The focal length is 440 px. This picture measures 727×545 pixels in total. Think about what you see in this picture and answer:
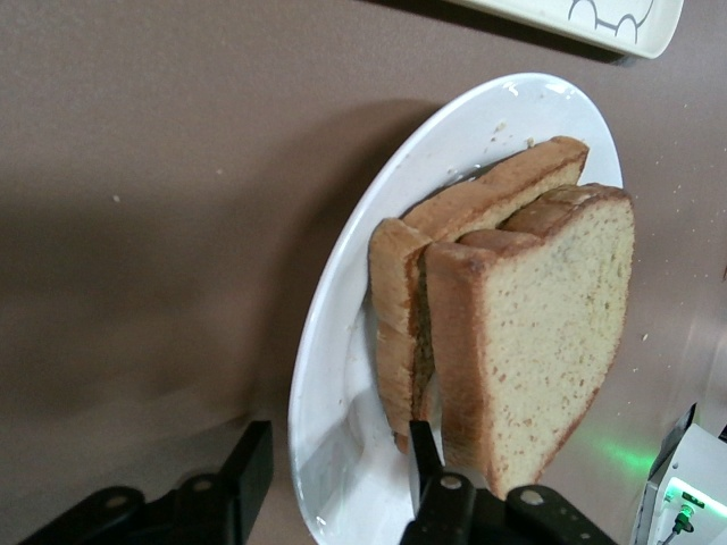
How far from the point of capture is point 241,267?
0.465 feet

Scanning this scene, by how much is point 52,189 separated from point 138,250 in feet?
0.08

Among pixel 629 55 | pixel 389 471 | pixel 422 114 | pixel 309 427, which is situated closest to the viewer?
pixel 309 427

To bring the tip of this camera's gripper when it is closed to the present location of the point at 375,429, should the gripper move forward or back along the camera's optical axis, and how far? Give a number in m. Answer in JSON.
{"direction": "forward", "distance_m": 0.021}

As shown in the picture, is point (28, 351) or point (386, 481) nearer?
point (28, 351)

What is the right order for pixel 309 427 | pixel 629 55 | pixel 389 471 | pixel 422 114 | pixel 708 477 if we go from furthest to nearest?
1. pixel 708 477
2. pixel 629 55
3. pixel 389 471
4. pixel 422 114
5. pixel 309 427

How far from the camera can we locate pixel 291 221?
14.9 centimetres

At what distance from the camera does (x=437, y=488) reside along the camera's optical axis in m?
0.11

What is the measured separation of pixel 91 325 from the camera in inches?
4.64

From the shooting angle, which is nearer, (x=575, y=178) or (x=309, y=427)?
(x=309, y=427)

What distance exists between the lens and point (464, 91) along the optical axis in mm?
187

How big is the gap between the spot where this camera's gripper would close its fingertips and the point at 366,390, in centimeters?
2.3

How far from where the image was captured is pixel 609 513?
574mm

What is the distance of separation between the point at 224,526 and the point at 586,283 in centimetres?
15.9

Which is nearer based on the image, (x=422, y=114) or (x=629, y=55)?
(x=422, y=114)

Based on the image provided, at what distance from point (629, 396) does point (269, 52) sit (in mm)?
513

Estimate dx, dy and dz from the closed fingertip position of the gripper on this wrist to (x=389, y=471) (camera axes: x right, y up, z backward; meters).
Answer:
(0.020, -0.026, -0.034)

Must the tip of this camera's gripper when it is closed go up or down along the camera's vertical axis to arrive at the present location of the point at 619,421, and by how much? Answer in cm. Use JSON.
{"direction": "down", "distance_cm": 9.7}

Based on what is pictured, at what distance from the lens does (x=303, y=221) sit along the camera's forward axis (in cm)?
15.3

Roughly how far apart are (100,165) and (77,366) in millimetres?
54

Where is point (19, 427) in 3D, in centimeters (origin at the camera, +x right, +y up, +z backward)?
(-9.0, -3.9, -11.3)

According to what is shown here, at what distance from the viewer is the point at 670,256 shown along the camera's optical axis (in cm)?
44.6

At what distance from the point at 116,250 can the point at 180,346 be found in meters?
0.04

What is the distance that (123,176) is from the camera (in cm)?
11.4

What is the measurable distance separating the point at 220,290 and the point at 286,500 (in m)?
0.10

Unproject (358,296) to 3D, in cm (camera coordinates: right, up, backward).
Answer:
(-0.3, -0.6, -14.5)

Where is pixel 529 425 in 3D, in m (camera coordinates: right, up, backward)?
(0.067, -0.060, -0.179)
